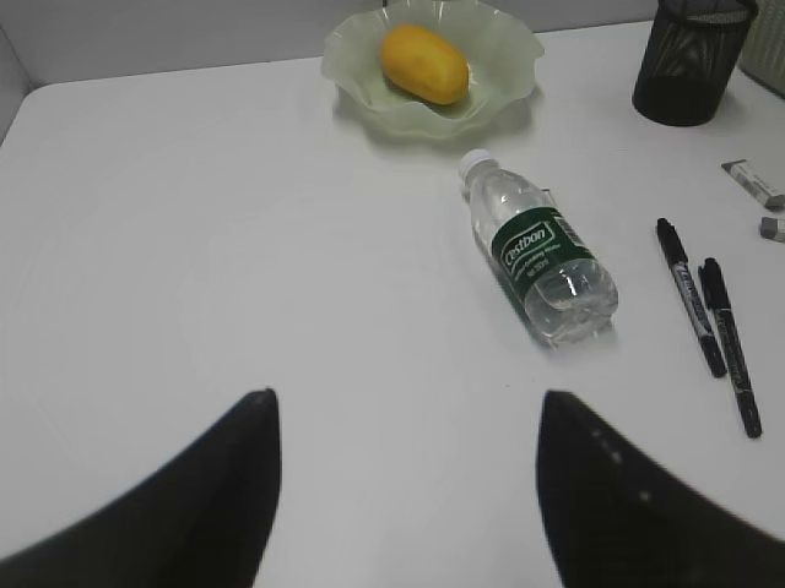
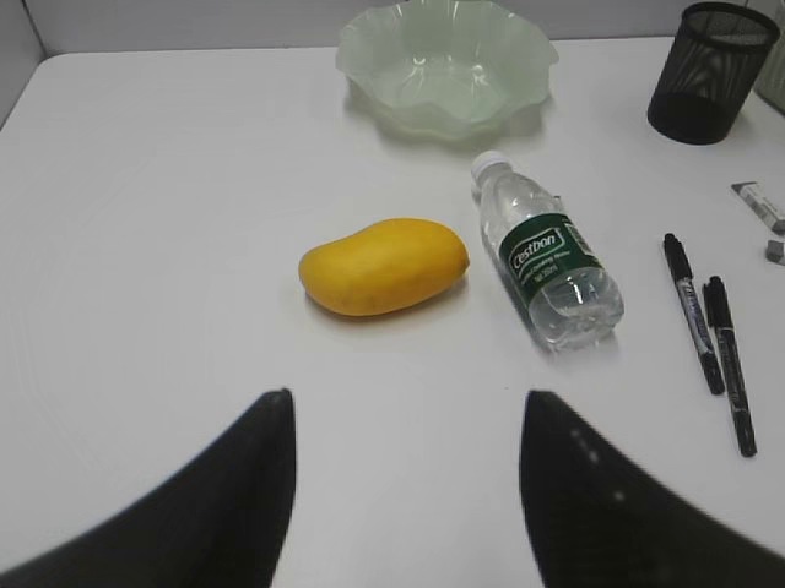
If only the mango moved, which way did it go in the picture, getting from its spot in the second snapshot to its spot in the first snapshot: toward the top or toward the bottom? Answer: Toward the top
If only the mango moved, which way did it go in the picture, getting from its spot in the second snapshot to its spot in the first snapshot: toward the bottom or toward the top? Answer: Toward the top
